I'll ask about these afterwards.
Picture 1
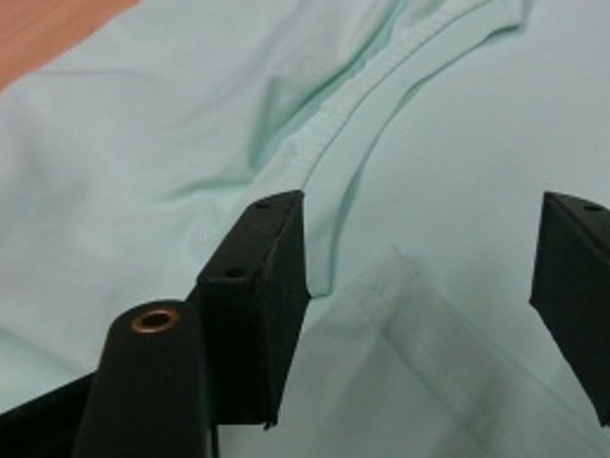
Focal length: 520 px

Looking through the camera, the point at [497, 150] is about 155 millimeters away.
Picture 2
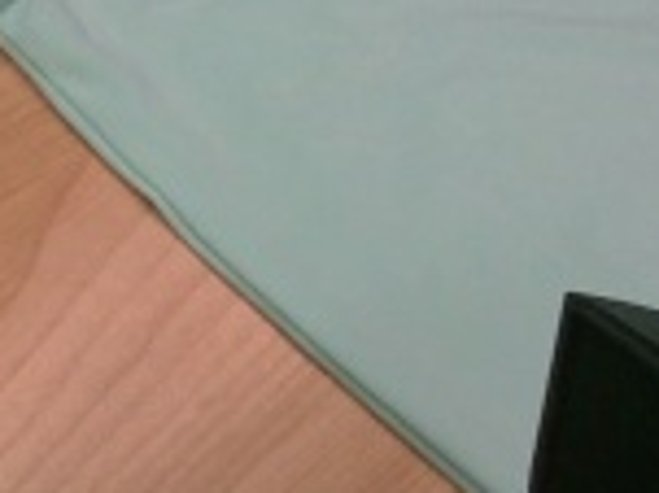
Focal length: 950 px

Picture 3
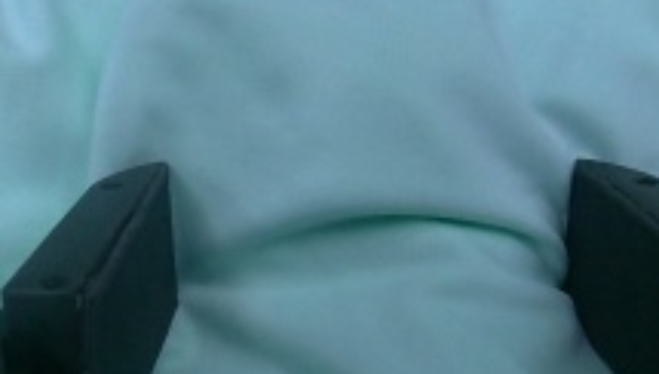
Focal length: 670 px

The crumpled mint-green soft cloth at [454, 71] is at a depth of 113 millimeters.
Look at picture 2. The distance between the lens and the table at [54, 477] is 169 millimeters.
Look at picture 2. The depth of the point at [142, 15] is 250 millimeters.
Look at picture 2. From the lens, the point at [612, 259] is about 210 millimeters away.
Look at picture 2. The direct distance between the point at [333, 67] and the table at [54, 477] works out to 123 millimeters.
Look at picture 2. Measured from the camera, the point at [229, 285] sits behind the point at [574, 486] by 99 millimeters.
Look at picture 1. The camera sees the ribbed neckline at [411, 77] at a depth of 176 millimeters.
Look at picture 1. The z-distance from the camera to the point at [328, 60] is 188 millimeters.
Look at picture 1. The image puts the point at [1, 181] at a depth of 184 millimeters.
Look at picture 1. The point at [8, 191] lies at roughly 182 millimeters from the camera.
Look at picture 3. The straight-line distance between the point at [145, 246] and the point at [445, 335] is 41 millimeters.
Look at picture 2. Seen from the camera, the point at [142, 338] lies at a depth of 190 millimeters.
